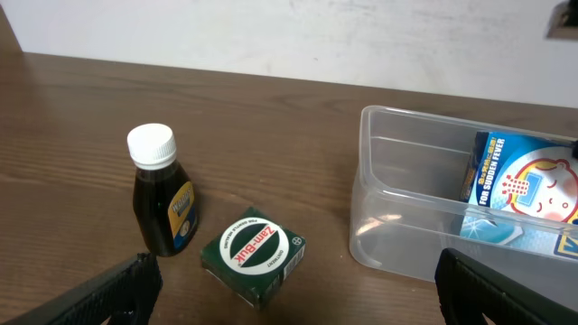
| the green Zam-Buk box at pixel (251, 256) lateral side relative to the gripper | Left. |
| gripper lateral delta to the container at pixel (408, 212) | Right 8cm. |
| end effector tip to the bottle distance | 15cm. |
| the white cap forward distance from tips along the approach axis | 12cm. |
| the container at pixel (408, 212) distance along gripper axis | 9cm. |
| the white cap left-right relation to gripper | Left. |
